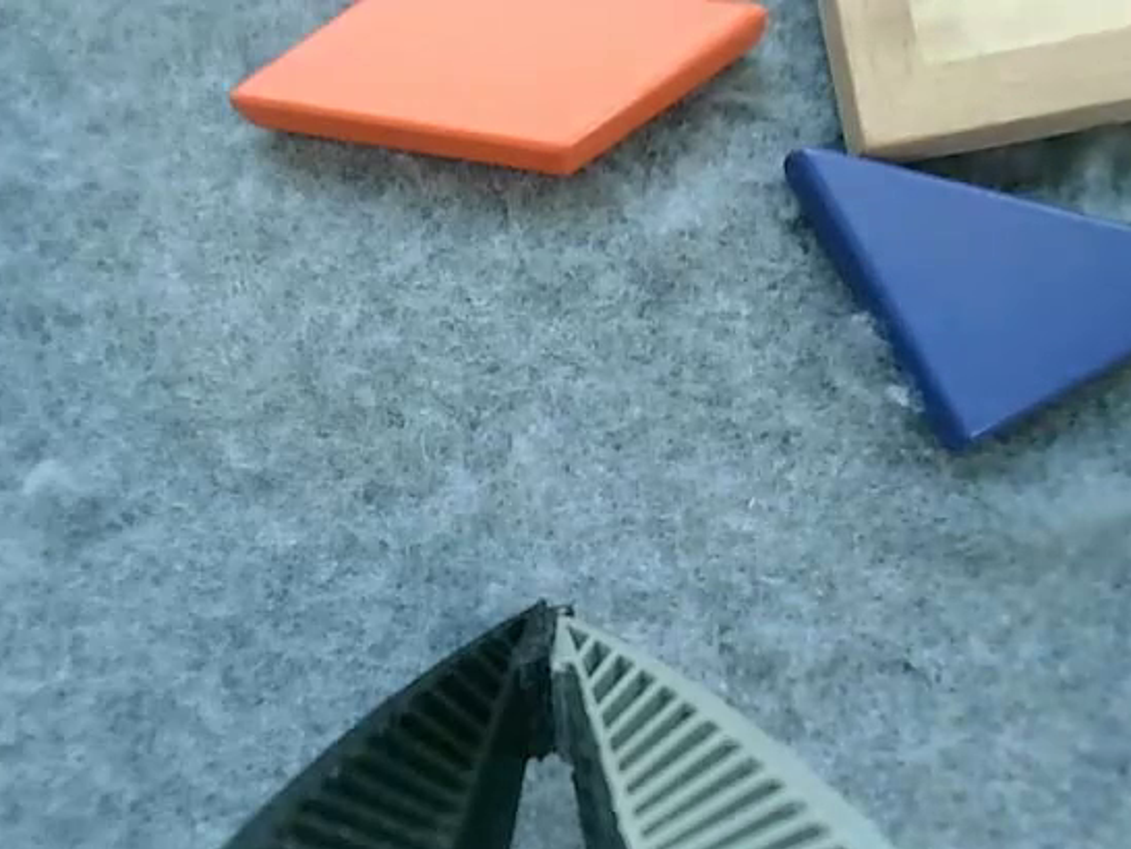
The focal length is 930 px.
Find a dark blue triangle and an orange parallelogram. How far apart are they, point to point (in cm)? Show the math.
Dark blue triangle: at (1016, 293), depth ≈ 12.0 cm
Orange parallelogram: at (500, 75), depth ≈ 12.6 cm
Gap across the image ≈ 7.3 cm
Depth gap = 12.6 - 12.0 = 0.6 cm
Distance = sqrt(gap across the image^2 + depth gap^2) = sqrt(7.3^2 + 0.6^2) = 7.3 cm
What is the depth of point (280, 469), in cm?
13.5
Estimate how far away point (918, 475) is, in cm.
12.8
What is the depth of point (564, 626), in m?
0.123
